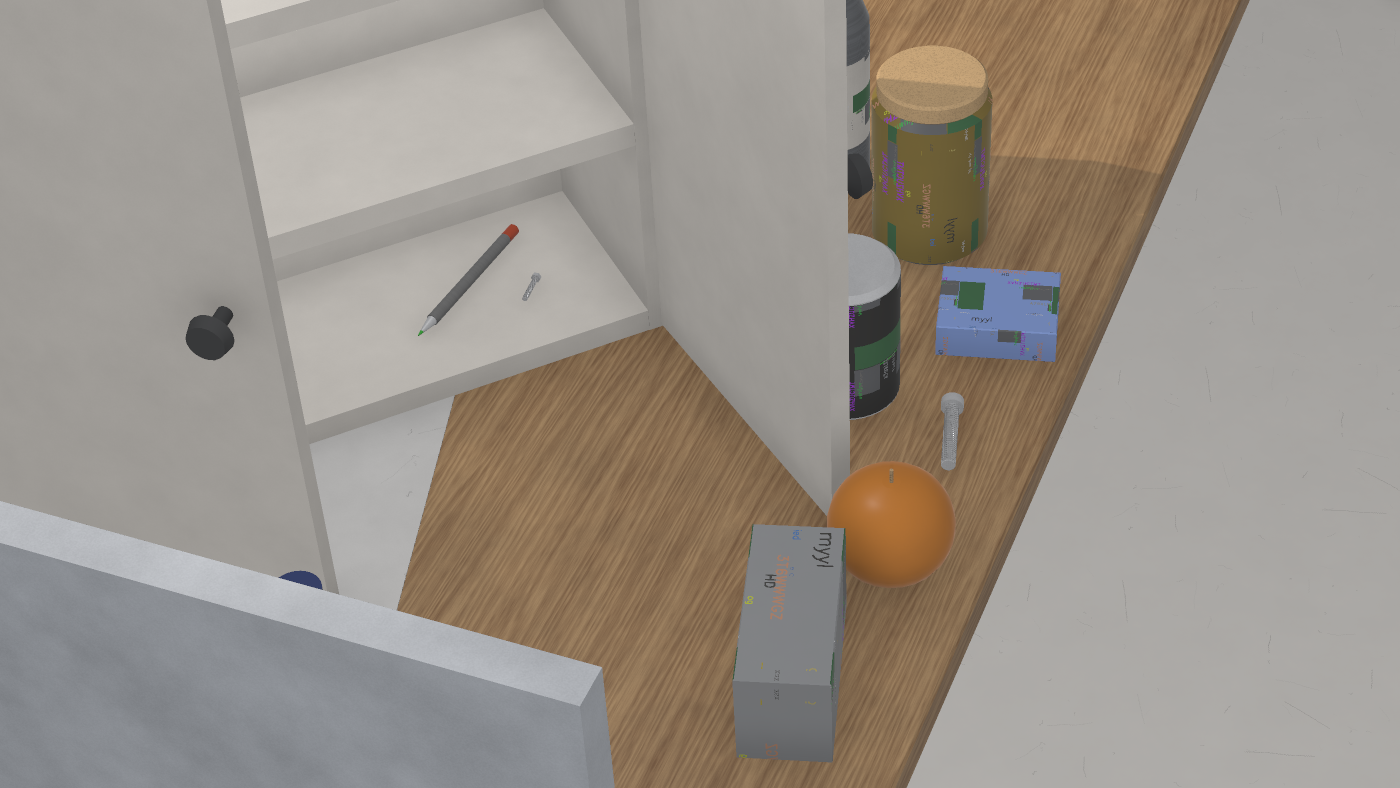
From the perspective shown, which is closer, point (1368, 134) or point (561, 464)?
point (561, 464)

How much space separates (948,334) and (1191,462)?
3.038 feet

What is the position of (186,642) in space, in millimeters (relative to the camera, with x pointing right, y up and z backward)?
(-199, -96, -1009)

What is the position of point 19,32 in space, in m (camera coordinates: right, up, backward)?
(-0.363, 0.193, -1.390)

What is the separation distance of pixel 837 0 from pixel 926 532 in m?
0.357

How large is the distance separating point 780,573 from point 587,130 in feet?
1.134

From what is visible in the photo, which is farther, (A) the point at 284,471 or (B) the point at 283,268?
(B) the point at 283,268

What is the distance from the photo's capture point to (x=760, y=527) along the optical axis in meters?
1.601

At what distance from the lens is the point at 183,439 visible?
157.4 cm

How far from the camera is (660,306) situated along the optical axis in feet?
6.038

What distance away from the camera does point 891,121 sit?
1816mm

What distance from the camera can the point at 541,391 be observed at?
1808 millimetres

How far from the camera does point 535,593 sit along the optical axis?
1.665 meters

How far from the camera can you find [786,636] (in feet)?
5.028

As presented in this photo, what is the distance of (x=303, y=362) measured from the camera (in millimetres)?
1813

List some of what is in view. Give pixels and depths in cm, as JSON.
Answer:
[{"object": "box", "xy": [790, 643], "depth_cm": 152.8}, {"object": "bolt", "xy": [950, 428], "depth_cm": 174.3}]

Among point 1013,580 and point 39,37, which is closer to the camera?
point 39,37

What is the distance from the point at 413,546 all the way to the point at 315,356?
19.1cm
